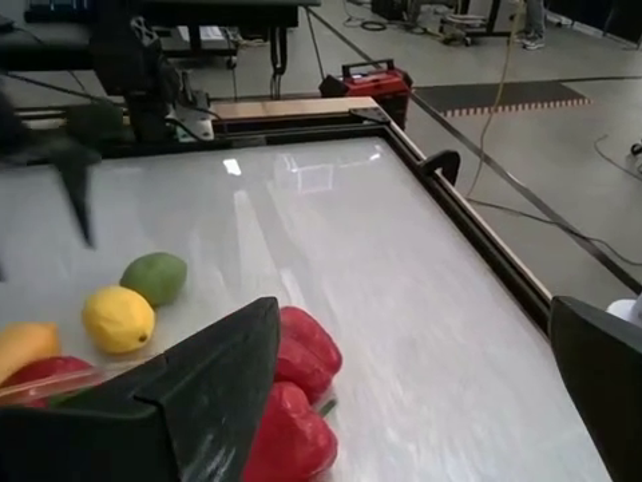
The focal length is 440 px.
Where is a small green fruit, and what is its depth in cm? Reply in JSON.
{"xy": [155, 279], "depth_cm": 41.7}
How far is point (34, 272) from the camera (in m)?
0.459
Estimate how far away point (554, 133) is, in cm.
337.6
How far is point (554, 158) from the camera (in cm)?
301.7
